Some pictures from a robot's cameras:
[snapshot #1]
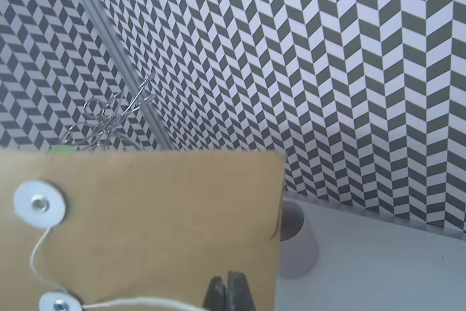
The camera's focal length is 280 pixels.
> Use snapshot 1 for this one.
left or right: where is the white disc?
left
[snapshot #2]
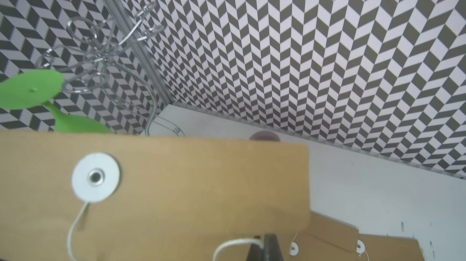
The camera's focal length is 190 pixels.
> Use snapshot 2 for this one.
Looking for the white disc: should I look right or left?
left
